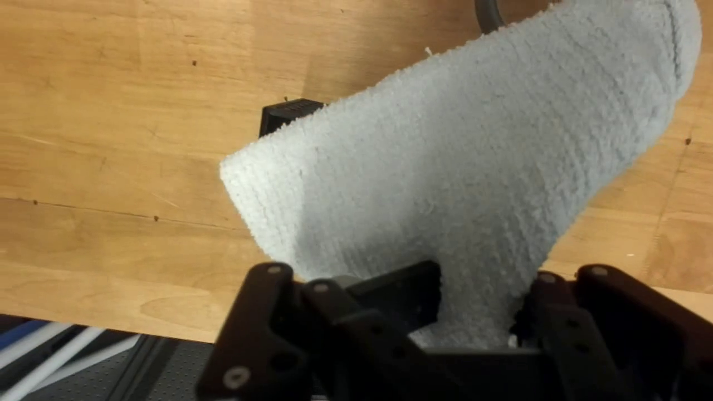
The range from the camera to pixel (267, 123) is 27.0 centimetres.
The depth at pixel (259, 97) is 39.7 centimetres.
From the viewpoint of this photo, pixel (491, 84) is 13.6 centimetres away.
The vector from pixel (683, 317) to pixel (593, 149) has a length of 5.2 centimetres.
